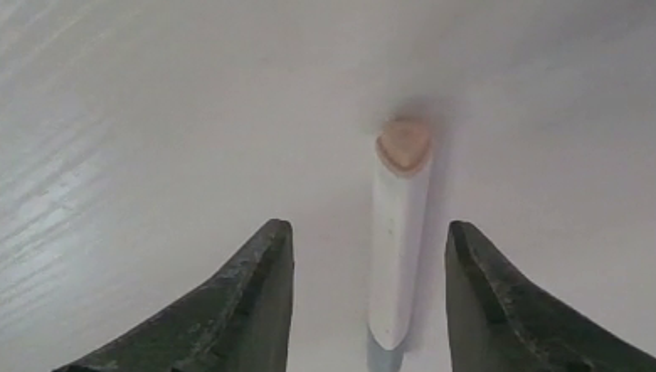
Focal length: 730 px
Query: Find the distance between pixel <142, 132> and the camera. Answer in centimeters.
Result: 16.7cm.
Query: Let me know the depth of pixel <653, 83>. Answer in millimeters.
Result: 155mm.
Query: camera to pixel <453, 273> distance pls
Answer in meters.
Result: 0.127m.
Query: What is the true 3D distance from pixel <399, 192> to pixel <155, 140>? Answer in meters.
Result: 0.057m.
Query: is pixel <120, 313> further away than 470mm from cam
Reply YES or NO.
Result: NO.
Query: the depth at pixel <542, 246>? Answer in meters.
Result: 0.207m.
